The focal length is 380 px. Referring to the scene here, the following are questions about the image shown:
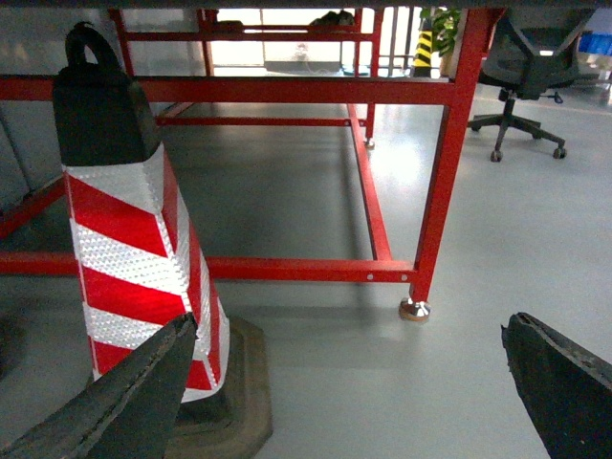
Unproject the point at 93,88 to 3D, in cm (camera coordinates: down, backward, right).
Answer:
(-17.8, -45.4, -26.1)

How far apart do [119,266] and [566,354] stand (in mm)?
562

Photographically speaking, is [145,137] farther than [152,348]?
Yes

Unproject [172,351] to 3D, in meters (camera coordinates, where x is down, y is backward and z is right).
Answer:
(0.024, -0.082, -0.030)

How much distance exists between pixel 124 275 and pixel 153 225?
0.09 m

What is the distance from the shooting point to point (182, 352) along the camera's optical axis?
88 millimetres

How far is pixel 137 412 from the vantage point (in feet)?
0.23

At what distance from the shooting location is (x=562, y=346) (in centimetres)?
8.5

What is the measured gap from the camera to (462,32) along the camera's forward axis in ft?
2.03

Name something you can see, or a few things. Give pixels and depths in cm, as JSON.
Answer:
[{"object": "office chair", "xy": [526, 77], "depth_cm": 180.2}]

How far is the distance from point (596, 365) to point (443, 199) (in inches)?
29.57

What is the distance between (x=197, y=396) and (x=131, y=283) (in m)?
0.24

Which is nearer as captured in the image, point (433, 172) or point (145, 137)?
point (145, 137)

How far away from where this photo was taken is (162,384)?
79 millimetres

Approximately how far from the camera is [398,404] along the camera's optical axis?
0.77 m

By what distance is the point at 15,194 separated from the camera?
1.32 meters

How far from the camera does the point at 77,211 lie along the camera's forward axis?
19.76 inches

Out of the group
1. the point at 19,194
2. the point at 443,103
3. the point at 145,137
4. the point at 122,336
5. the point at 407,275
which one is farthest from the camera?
the point at 19,194
